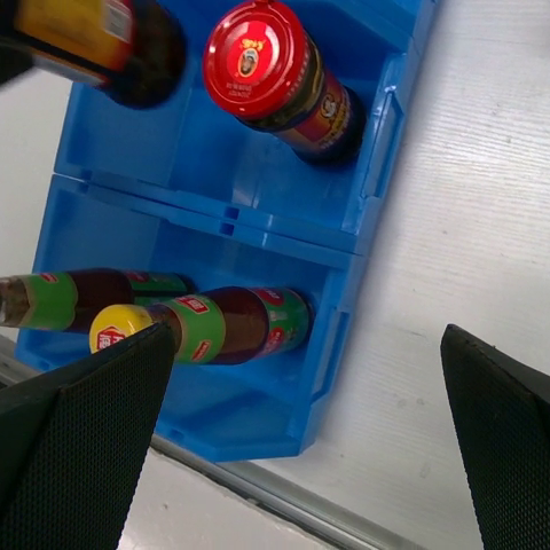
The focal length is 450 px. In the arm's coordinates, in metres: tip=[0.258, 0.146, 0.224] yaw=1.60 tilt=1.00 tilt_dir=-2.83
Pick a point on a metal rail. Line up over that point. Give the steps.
Metal rail: at (258, 494)
Spot straight below the gripper: (426, 317)
Error right in the picture ≈ -0.150 m
Error up in the picture ≈ -0.160 m
Picture right, in the arm's axes = (cos(yaw), sin(yaw)) = (cos(1.60), sin(1.60)) = (-0.029, 1.000)
Picture up, in the arm's axes = (-sin(yaw), cos(yaw)) = (-1.000, -0.029)
Move = error right * picture right + error up * picture up = -0.150 * (-0.029, 1.000) + (-0.160) * (-1.000, -0.029) = (0.164, -0.145) m
Target = tip + move = (0.258, 0.146) + (0.164, -0.145) = (0.422, 0.001) m
Length of the move = sqrt(0.164^2 + (-0.145)^2) = 0.219 m
Lined up already (within 0.02 m)? 0.219 >= 0.02, so no
